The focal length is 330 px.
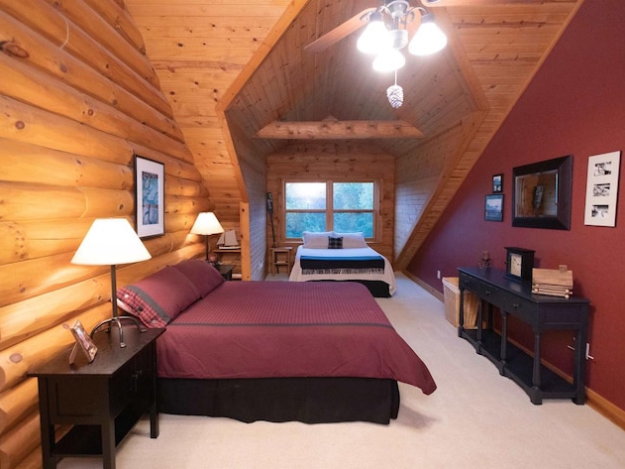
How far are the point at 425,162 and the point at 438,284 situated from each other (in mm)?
1902

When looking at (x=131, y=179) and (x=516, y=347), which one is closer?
(x=131, y=179)

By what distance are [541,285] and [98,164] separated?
10.5ft

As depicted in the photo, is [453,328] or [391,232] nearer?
[453,328]

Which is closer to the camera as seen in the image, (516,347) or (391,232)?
(516,347)

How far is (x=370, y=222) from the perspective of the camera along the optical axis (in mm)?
6952

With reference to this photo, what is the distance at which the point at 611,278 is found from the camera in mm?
2189

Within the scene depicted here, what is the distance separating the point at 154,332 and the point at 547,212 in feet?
10.4

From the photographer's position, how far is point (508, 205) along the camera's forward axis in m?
3.40

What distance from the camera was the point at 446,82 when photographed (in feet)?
10.9

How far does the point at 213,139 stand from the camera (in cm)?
346

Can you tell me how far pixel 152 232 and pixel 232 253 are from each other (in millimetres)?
1850

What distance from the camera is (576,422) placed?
83.3 inches

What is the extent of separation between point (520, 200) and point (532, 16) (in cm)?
153

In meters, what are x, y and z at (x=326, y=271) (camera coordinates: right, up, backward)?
(0.21, -0.56, -5.00)

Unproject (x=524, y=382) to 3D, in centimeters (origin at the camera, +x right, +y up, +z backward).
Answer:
(160, -111, -247)

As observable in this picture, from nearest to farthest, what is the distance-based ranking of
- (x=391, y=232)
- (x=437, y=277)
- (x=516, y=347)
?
(x=516, y=347) < (x=437, y=277) < (x=391, y=232)

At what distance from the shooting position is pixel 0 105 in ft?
4.68

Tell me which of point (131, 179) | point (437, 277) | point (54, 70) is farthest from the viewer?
point (437, 277)

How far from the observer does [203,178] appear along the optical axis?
4.02 m

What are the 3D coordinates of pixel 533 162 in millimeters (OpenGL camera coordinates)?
(2015, 659, -2988)

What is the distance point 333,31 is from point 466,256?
342 cm

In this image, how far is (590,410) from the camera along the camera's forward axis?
2242mm
